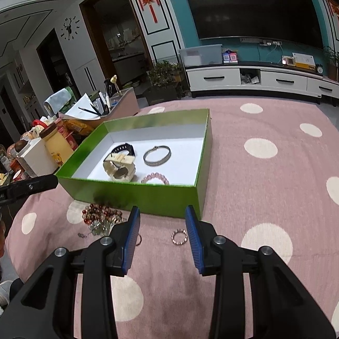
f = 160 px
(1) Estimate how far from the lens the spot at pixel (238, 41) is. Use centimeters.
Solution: Approximately 132.5 cm.
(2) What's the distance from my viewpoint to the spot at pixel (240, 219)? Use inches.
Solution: Approximately 7.8 in.
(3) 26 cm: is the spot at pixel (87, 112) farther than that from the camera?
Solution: Yes.
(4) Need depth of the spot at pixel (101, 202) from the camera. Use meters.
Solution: Approximately 0.258 m.
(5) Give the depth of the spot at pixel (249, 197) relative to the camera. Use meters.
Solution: Approximately 0.217 m.
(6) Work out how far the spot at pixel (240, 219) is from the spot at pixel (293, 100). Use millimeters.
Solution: Approximately 1979 mm.
